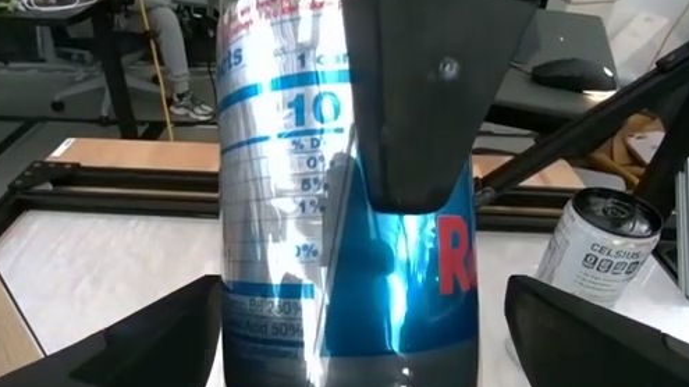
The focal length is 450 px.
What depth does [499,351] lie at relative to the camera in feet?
1.286

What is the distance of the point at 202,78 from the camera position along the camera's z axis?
2.812 meters

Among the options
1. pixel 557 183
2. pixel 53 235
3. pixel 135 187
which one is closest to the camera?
pixel 53 235

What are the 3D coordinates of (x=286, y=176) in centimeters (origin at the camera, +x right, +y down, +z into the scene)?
(-1.0, -0.3, 7.5)

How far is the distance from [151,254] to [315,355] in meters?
0.436

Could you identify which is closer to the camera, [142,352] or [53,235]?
[142,352]

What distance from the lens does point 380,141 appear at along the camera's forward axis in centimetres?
6.9

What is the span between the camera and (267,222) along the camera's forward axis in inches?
2.99

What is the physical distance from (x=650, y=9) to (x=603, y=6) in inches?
10.54

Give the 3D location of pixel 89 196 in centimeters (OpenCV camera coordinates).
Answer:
(-30.2, 0.4, 51.5)

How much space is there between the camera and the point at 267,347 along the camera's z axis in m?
0.075

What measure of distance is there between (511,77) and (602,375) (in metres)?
0.755

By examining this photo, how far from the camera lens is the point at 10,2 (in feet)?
4.921

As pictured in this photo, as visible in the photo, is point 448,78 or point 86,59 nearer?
point 448,78

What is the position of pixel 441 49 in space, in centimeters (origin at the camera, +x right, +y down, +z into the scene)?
(1.4, -2.2, 7.0)

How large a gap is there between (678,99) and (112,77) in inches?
80.41

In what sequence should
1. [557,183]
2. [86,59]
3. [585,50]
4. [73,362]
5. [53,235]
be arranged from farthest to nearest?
[86,59], [585,50], [557,183], [53,235], [73,362]

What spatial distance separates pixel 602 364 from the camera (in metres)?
0.075

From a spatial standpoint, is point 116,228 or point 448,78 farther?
point 116,228

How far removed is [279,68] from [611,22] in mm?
3395

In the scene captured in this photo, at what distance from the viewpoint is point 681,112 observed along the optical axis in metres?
0.463

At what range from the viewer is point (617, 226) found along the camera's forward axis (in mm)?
293

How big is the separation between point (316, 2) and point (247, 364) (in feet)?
0.205
